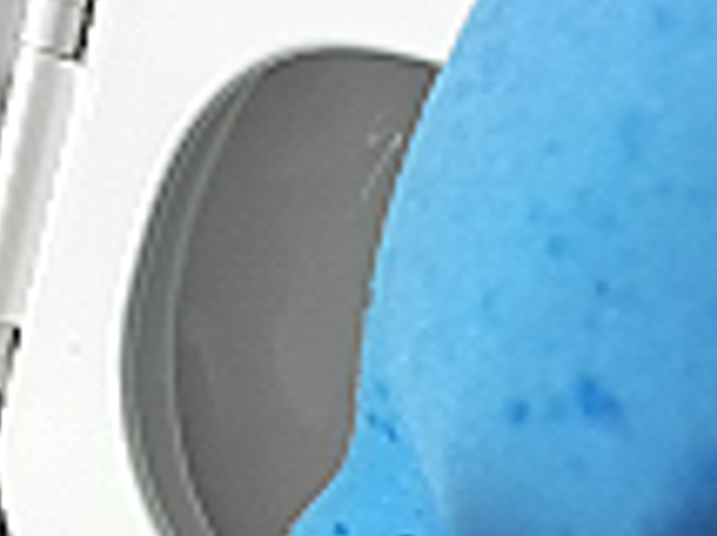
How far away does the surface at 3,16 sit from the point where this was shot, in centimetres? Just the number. 27.3
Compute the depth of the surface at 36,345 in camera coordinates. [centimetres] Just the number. 29.6
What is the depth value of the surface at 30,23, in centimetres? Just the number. 27.3
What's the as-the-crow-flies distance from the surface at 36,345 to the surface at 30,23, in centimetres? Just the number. 14.6
